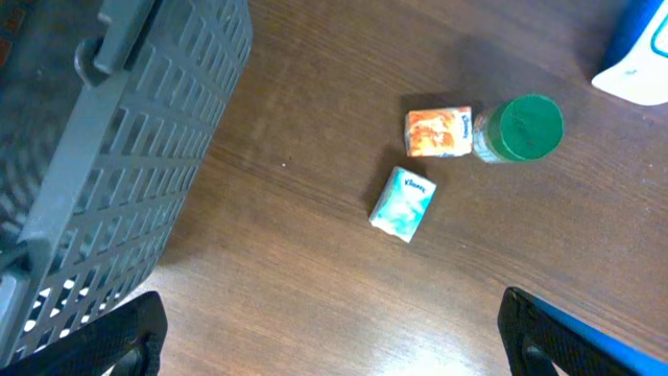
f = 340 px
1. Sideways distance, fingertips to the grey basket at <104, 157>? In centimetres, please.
12.7 cm to the left.
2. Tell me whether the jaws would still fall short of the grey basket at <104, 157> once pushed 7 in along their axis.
Nope.
